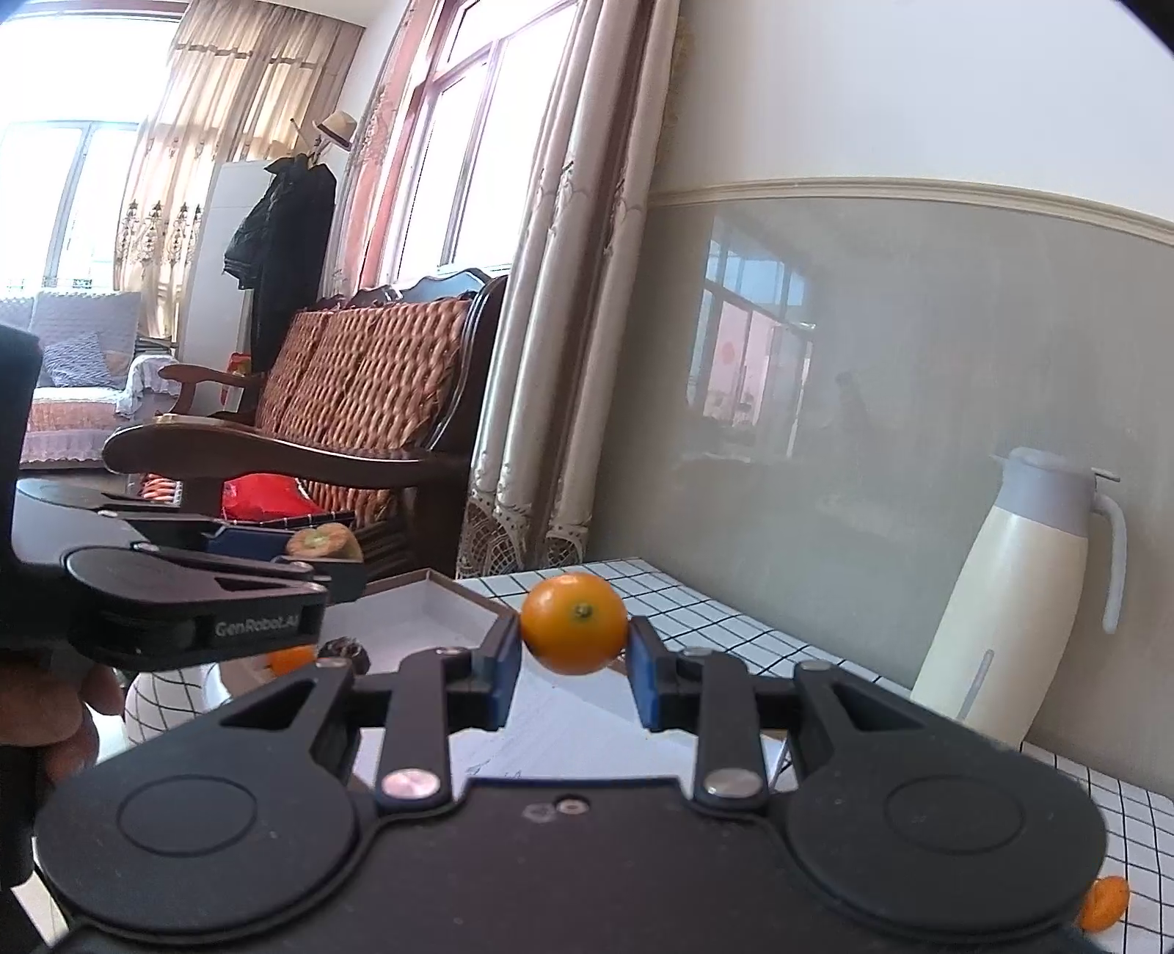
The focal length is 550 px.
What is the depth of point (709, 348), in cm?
71.2
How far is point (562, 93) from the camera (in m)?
0.71
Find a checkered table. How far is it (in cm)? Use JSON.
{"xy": [705, 610], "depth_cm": 63.3}
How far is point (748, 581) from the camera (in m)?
0.66
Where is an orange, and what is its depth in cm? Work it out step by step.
Pixel: (574, 624)
Endpoints: (559, 575), (590, 673)
Apparent span = √((590 − 559)² + (673 − 575)²) = 103 px
True span ≈ 2.7 cm
Depth = focal length × true span / apparent span = 550 × 2.7 / 103 = 14.4 cm
